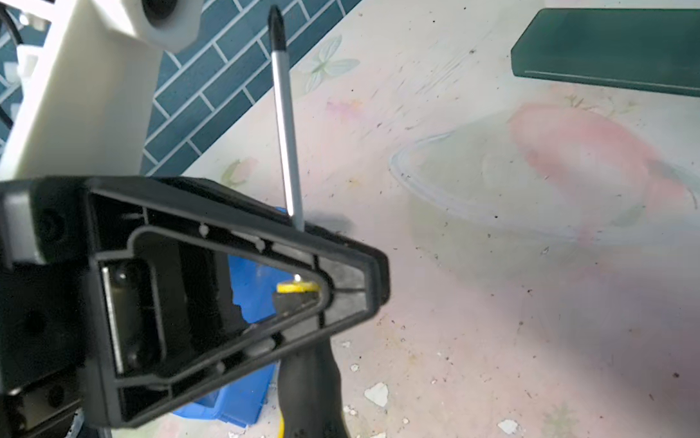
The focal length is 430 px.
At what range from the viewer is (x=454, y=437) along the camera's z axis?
0.312m

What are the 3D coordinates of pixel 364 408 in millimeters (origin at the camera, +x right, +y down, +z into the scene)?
(11, 146, 350)

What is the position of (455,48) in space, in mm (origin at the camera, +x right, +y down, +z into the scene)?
(130, -197, 574)

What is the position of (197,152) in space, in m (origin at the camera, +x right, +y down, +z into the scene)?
(-0.265, -0.105, 0.743)

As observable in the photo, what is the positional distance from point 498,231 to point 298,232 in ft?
1.021

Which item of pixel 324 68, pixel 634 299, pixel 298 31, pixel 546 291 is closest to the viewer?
pixel 634 299

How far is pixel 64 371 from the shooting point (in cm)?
12.3

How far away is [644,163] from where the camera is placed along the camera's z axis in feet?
1.246

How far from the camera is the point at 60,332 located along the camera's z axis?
12.0 centimetres

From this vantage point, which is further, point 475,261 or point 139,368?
point 475,261

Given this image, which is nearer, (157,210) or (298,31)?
(157,210)

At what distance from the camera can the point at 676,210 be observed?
1.139 ft

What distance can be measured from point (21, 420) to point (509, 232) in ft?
1.194

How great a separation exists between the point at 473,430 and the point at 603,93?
32.1 centimetres

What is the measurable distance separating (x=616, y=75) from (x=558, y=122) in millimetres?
59

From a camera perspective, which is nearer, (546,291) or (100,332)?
(100,332)

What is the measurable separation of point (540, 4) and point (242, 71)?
0.443 metres

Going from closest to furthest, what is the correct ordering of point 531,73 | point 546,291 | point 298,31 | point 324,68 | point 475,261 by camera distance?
point 546,291 < point 475,261 < point 531,73 < point 324,68 < point 298,31

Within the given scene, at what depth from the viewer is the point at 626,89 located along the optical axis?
16.96 inches

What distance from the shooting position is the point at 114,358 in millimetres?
120

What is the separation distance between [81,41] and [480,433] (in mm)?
315

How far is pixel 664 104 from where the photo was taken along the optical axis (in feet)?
1.335

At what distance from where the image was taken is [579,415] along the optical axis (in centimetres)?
29.2
